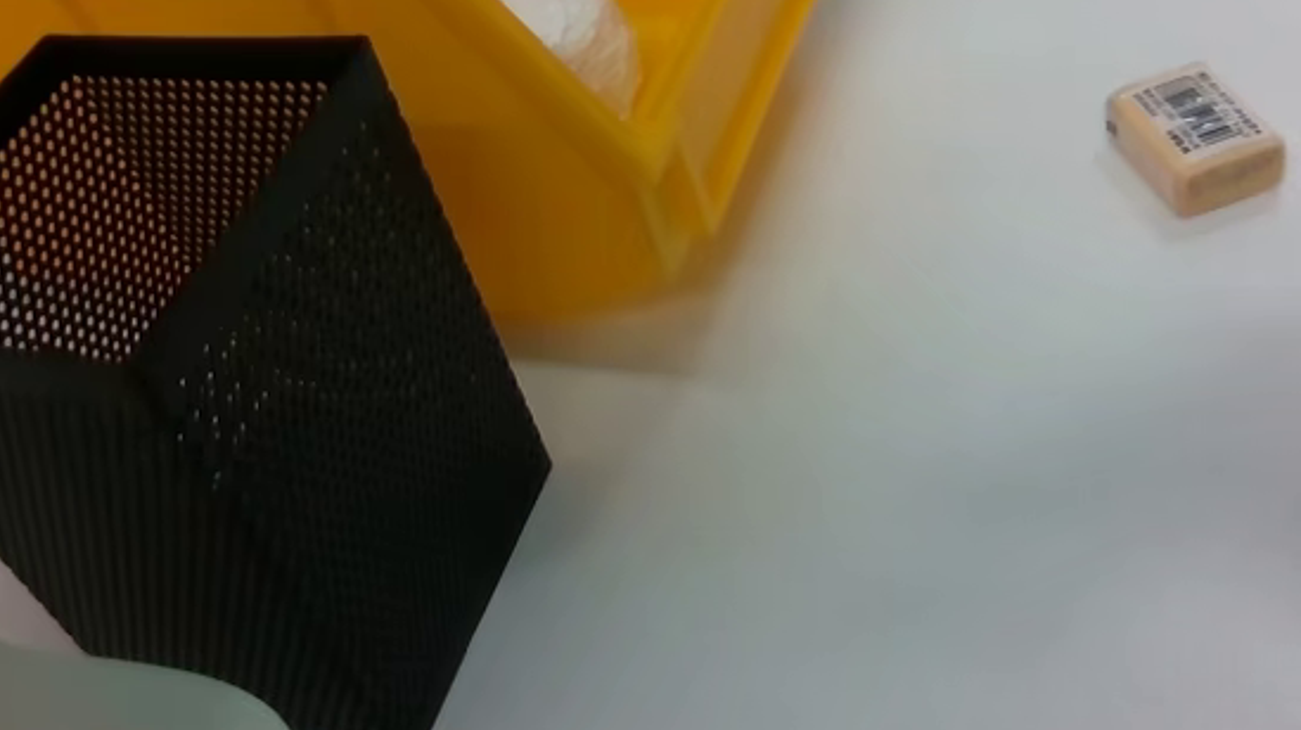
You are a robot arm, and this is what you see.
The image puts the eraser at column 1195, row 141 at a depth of 29.6 centimeters.
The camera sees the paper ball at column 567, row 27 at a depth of 33.6 centimeters.
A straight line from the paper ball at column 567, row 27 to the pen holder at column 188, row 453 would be 16.9 centimeters long.
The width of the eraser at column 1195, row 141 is 3.4 centimeters.
